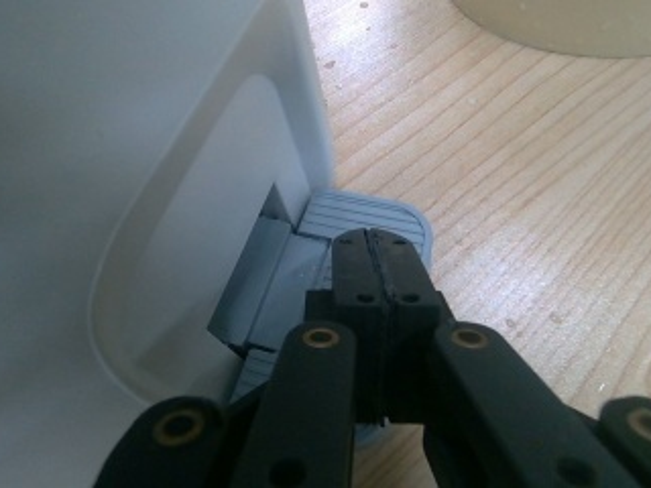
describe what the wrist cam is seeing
A black gripper reaches over a grey ridged pedal-like piece at the base of a pale plastic container, on a light wood-grain surface.
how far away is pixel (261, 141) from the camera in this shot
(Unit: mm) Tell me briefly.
Pixel (261, 141) lies at roughly 100 millimeters from the camera.
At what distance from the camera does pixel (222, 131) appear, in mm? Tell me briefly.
From the viewpoint of this photo, pixel (222, 131) is 84 millimeters away.
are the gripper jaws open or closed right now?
The gripper is closed, with its two fingertips pressed together.
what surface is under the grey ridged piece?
a light wood-grain surface
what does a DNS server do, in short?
translates domain names into IP addresses
